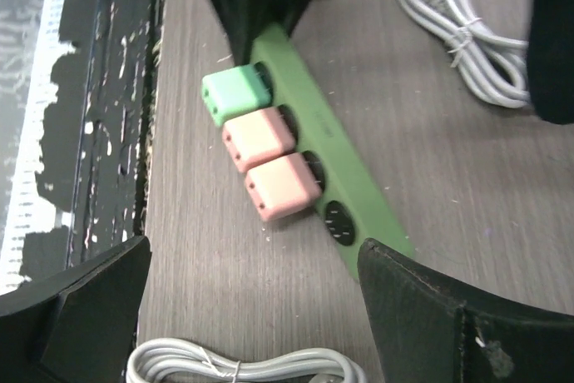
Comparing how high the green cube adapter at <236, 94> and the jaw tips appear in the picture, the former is higher.
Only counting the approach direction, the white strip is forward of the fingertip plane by 130 mm.
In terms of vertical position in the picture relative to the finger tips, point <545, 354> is further down.
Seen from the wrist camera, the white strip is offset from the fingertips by 212 mm left.
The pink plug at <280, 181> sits 127 mm from the gripper's fingertips.
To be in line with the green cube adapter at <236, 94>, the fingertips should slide 13 mm left.
